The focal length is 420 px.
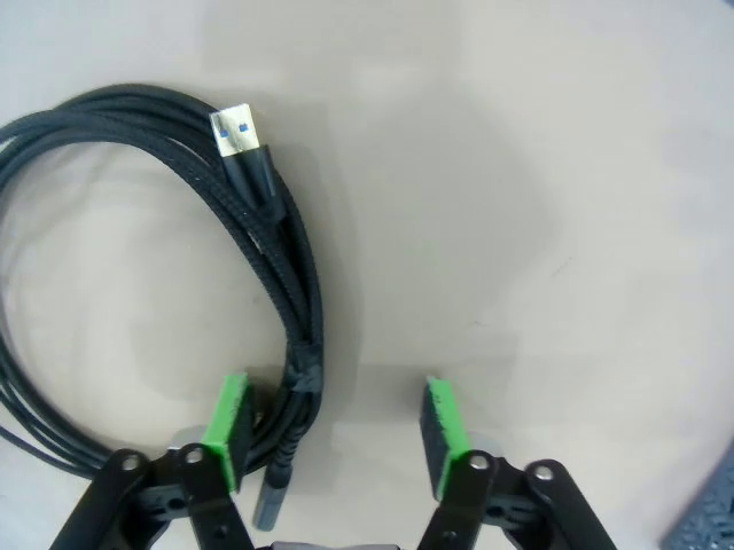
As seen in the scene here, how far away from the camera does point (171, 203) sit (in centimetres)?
12.3

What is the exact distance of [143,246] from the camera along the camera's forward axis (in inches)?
5.02

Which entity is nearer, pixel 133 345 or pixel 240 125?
pixel 240 125

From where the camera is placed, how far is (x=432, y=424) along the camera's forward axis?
4.74 inches

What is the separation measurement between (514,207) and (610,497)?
0.186 meters

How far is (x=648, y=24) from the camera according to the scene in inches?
4.03

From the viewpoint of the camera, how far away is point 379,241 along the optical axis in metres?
0.130

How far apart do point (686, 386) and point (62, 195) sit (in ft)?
0.938

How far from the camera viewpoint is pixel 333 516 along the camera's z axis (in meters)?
0.179

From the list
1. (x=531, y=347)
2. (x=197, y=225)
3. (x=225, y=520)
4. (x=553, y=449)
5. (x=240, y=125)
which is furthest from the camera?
(x=553, y=449)

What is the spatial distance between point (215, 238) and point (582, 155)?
0.405 feet

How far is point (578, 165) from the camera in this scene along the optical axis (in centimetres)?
12.2

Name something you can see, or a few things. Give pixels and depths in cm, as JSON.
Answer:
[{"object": "gold USB plug", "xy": [237, 128], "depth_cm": 10.3}]

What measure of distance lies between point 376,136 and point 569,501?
0.110 metres

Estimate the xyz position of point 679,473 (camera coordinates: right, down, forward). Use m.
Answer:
(0.198, 0.120, 0.191)

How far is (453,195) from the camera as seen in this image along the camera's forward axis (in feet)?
0.412

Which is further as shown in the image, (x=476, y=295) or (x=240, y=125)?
(x=476, y=295)

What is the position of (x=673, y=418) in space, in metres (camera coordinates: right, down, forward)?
(0.162, 0.071, 0.170)
